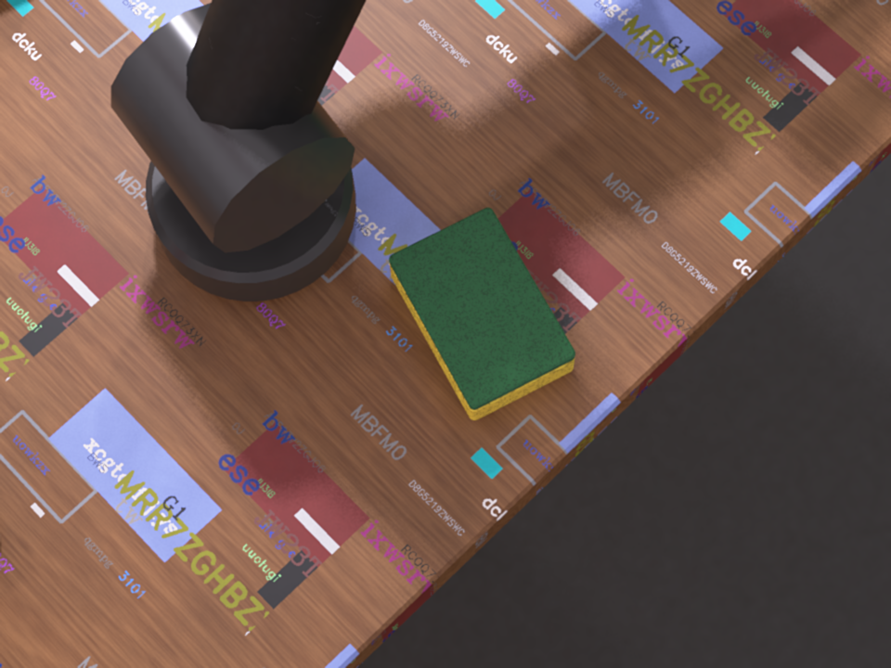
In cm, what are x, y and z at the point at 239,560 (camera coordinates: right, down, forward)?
(-10.1, 11.1, 93.0)

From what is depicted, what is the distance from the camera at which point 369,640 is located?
917 millimetres

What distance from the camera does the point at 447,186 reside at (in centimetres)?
99.2

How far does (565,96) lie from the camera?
1.008 metres

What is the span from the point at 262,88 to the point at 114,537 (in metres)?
0.246

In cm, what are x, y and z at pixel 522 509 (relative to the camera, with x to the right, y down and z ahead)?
(6.6, 15.0, 162.2)

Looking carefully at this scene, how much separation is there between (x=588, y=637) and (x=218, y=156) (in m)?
0.835

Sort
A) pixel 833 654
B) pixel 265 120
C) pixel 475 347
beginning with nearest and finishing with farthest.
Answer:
pixel 265 120
pixel 475 347
pixel 833 654

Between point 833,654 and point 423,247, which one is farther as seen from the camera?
point 833,654

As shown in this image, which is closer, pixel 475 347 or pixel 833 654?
pixel 475 347

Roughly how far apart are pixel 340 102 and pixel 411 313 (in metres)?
0.126

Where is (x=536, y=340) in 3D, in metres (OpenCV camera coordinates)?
(0.045, 0.003, 0.937)

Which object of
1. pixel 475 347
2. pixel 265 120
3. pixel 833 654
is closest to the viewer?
pixel 265 120

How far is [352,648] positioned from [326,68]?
280 millimetres

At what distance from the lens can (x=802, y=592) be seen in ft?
5.233

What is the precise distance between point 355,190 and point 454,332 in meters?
0.105

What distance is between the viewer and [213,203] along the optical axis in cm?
85.8

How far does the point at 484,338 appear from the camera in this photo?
3.078 ft

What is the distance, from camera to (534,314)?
0.942m

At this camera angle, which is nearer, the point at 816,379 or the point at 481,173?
the point at 481,173

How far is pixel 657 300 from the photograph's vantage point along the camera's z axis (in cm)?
97.0

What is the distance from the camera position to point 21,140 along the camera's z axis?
1.005 metres

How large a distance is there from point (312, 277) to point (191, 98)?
14.1 centimetres
